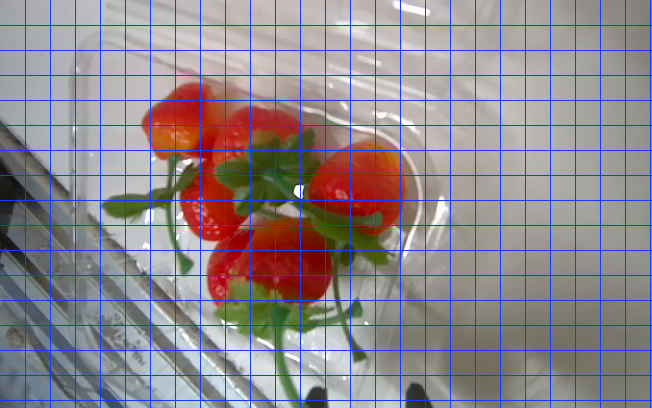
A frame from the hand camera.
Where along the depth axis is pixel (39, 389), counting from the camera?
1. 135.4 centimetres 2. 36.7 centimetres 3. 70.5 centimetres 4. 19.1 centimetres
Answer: 4
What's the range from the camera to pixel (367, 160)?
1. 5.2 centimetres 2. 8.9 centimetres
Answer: 2
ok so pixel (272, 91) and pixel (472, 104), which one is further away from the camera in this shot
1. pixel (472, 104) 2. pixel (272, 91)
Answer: 2
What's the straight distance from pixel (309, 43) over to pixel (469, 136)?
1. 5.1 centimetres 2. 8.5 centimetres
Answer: 1
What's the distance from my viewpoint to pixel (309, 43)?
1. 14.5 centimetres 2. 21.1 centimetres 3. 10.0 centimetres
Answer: 3
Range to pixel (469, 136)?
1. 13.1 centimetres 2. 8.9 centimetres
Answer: 2
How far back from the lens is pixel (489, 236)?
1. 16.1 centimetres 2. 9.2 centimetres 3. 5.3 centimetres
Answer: 2
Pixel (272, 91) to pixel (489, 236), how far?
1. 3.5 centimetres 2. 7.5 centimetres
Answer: 2
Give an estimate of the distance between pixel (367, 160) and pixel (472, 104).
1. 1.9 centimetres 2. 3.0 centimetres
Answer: 2
